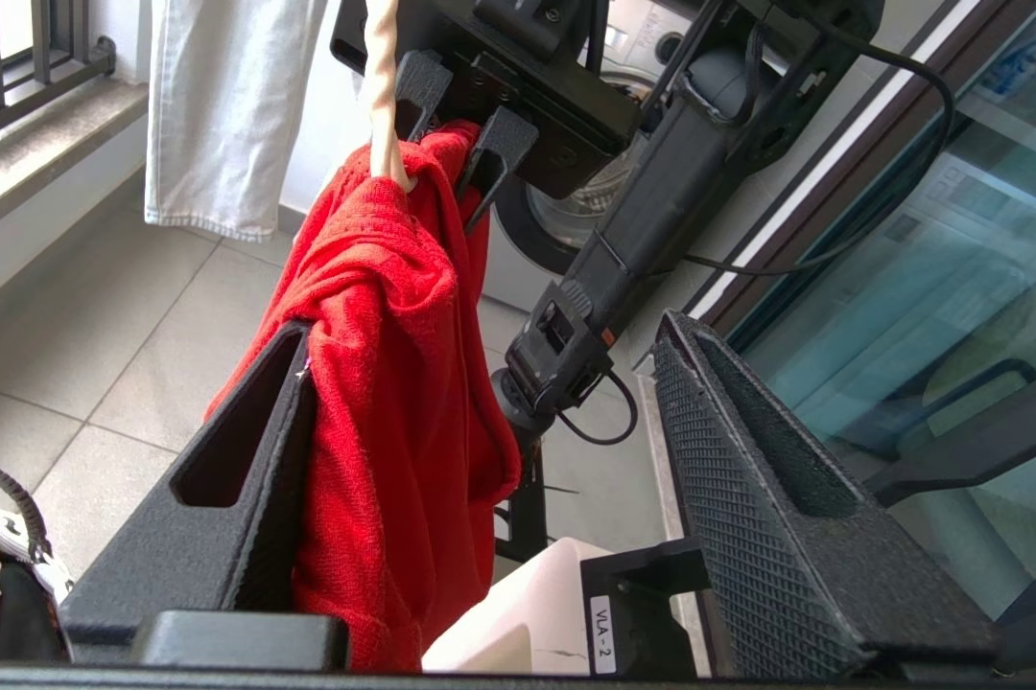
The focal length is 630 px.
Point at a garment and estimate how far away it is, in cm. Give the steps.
Pixel: (231, 44)
Edges: (149, 96), (299, 122)
Size in pixels = √((299 − 149)² + (122 − 96)²) = 152 px
Real size ≈ 19.4 cm
Distance = focal length × real size ÷ size in pixels = 630 × 19.4 ÷ 152 = 80.4 cm
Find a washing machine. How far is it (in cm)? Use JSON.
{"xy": [542, 226], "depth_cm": 152.5}
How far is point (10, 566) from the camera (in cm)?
59.5
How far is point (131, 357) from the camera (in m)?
1.207
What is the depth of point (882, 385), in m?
1.337
